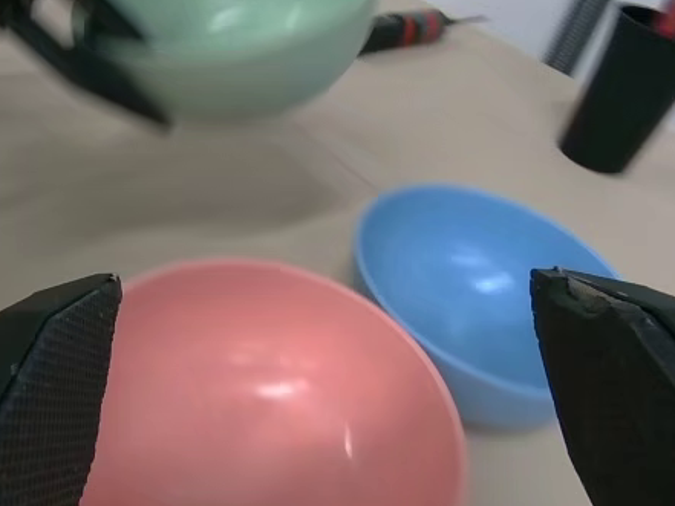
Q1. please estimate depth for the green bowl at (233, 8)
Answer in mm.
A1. roughly 316 mm

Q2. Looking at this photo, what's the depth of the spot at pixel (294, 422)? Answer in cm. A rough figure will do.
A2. roughly 24 cm

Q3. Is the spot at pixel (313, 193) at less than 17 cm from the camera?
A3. no

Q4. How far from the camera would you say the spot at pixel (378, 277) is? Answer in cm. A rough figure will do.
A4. roughly 30 cm

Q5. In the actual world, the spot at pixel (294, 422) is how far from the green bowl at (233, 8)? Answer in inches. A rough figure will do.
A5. roughly 9 in

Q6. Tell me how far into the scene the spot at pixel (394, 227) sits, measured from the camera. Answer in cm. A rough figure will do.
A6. roughly 32 cm

